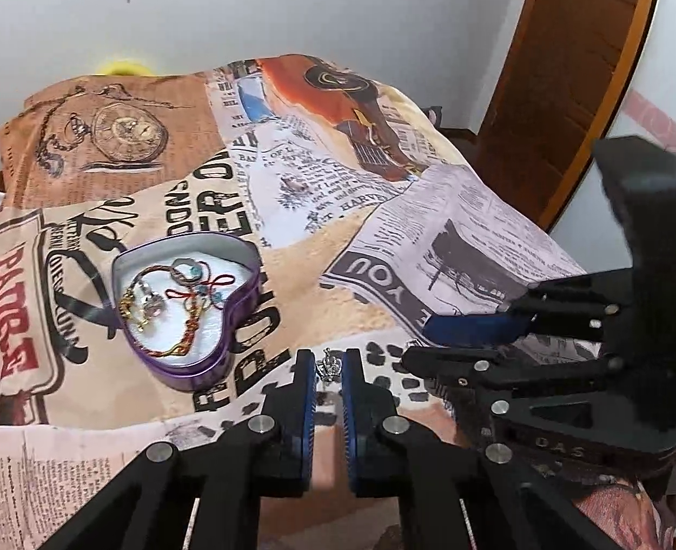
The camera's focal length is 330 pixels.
1. Estimate the camera's range to the newspaper-print cloth located at <438, 230>.
27.2 cm
2. Which one's further back, the purple heart-shaped tin located at <221, 354> or the point at <554, 34>?
the point at <554, 34>
3. Please verify whether the lens is less than 20 cm from the point at <341, 517>.
yes
4. how much further back is the point at <102, 137> compared to the point at <550, 453>
28.0 cm
5. Does the point at <274, 482> fall at a range of less than 10 cm from the camera?
yes
